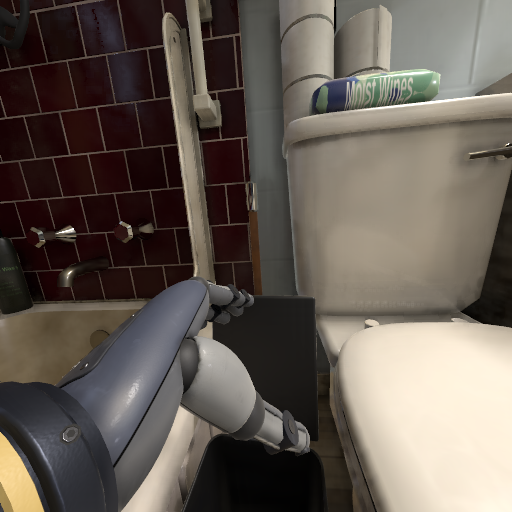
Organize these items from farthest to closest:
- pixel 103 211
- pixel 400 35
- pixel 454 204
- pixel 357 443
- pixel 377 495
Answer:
pixel 103 211 > pixel 400 35 > pixel 454 204 > pixel 357 443 > pixel 377 495

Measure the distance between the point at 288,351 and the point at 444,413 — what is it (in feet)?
0.510

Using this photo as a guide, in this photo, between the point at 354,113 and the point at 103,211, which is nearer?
the point at 354,113

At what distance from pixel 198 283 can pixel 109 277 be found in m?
0.696

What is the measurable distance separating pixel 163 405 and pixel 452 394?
28.6 cm

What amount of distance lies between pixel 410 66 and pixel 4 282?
4.160 ft

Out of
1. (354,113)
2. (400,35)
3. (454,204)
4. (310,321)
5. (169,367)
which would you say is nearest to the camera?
(169,367)

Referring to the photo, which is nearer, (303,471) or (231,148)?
(303,471)

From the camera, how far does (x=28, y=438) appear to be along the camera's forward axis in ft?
0.137

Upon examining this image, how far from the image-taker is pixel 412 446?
0.541 feet

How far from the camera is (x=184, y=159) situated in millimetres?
478

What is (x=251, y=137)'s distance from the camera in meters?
0.545

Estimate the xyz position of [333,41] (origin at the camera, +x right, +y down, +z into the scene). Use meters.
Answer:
(0.161, -0.447, 0.420)

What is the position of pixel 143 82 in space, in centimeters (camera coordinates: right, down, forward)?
(-29.6, -45.6, 53.0)

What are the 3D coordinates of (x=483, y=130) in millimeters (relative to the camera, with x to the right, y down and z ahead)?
(387, -213, 343)

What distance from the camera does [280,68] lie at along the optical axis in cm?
50.5

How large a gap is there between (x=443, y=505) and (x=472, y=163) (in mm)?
472

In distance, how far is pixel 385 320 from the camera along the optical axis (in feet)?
1.402

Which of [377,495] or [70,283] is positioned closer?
[377,495]

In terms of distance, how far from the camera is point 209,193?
0.578 m

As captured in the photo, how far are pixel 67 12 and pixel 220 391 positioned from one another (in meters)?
0.919

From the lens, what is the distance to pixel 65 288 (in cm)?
68.6

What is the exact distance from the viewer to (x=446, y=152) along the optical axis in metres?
0.353
